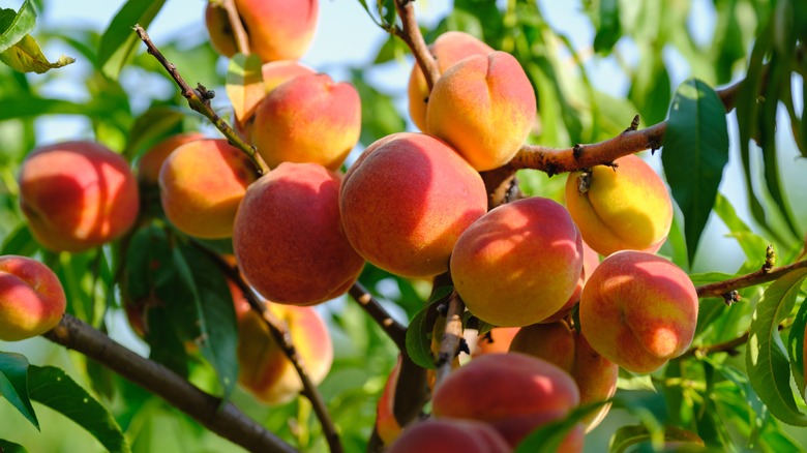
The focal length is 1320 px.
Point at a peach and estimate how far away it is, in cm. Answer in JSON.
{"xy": [509, 395], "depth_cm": 57.5}
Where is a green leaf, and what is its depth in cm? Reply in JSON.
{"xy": [694, 155], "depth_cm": 64.1}
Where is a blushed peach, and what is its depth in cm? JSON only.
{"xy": [410, 203], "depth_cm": 71.6}
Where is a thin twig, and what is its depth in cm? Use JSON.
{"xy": [202, 102], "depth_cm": 74.5}
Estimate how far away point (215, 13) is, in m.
0.955
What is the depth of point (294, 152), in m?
0.840
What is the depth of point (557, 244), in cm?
68.0
